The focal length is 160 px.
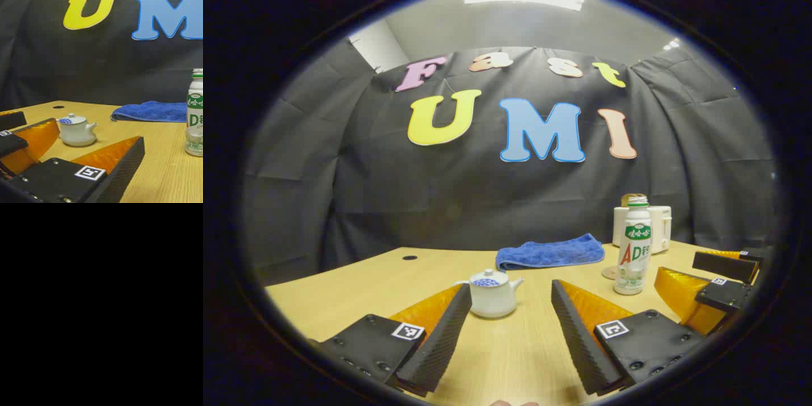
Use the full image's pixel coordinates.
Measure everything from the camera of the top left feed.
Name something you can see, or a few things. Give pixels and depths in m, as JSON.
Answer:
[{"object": "teapot", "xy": [77, 130], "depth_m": 0.321}]

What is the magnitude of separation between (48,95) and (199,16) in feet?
2.92

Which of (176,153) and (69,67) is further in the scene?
(69,67)

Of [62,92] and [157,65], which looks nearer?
[157,65]

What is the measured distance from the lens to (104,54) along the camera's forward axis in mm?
710

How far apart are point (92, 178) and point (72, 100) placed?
0.81 m

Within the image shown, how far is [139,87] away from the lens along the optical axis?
66.0 cm

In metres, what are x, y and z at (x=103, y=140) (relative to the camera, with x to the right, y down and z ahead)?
(-0.003, 0.102, 0.357)

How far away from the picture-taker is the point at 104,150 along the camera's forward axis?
13.0 cm

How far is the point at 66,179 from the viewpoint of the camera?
0.08 meters

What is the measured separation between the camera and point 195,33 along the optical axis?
1.600 ft

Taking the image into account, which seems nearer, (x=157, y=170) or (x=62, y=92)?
(x=157, y=170)

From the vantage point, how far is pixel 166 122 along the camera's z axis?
1.412ft

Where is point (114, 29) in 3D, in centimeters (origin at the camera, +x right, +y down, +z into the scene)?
(3.0, -37.3, 66.3)

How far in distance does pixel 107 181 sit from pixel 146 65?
24.15 inches

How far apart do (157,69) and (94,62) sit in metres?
0.32

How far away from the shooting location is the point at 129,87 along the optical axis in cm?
68.3

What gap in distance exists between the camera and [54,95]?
865mm
